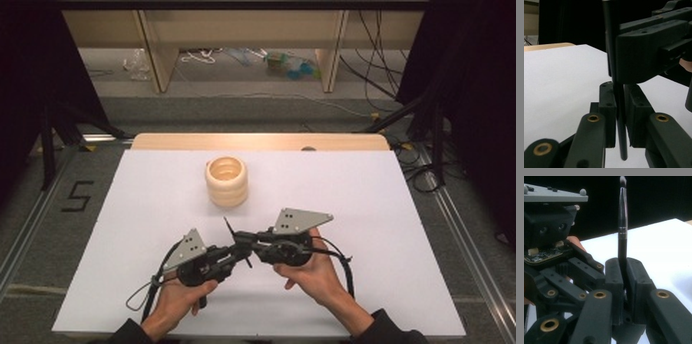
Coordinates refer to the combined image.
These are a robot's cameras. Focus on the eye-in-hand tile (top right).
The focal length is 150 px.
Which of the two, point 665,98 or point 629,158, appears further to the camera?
point 665,98

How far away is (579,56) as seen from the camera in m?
0.49

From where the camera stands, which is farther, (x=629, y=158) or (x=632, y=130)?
(x=629, y=158)

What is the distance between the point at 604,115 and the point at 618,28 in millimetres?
42

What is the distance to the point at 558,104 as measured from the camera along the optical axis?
0.26m

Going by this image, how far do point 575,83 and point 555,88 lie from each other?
1.99 inches

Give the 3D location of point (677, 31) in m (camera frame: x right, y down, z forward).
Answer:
(0.035, -0.026, 0.077)

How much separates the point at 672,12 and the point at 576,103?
0.705ft

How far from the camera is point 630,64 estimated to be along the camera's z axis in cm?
6.8

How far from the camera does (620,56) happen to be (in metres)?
0.07

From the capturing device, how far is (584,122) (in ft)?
0.22

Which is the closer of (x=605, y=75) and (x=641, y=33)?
(x=641, y=33)

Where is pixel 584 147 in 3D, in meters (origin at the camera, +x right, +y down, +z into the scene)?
(-0.008, 0.023, 0.054)

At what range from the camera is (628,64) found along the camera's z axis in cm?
6.8

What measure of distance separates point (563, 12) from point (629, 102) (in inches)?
54.69

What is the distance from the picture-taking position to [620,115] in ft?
0.30

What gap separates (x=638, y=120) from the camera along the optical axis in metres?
0.08
